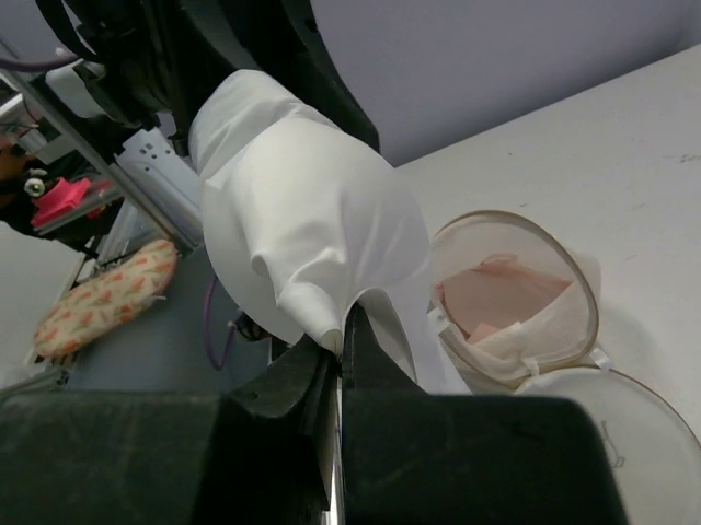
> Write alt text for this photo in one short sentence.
A dark gripper pinches a piece of white fabric above a pale surface, beside an open round mesh container.
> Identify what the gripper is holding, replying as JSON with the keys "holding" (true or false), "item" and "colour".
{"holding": true, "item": "piece of fabric", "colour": "white"}
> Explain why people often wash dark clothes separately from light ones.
Dye from dark clothes can run in the wash and stain lighter fabrics.
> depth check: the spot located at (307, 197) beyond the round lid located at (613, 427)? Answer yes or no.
No.
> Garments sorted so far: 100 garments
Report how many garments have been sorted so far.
100 garments
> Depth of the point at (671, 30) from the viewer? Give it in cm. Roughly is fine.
75 centimeters.
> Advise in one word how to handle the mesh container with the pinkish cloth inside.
Gently
